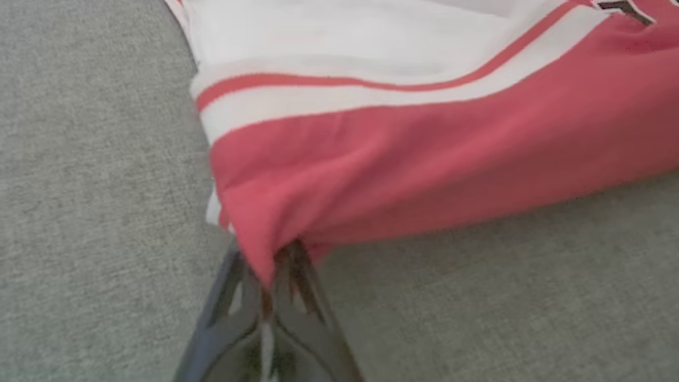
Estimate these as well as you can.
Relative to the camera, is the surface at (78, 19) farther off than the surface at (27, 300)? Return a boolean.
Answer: True
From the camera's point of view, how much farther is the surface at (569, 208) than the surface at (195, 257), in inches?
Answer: About 1.2 inches.
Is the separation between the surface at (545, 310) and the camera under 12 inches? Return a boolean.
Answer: True
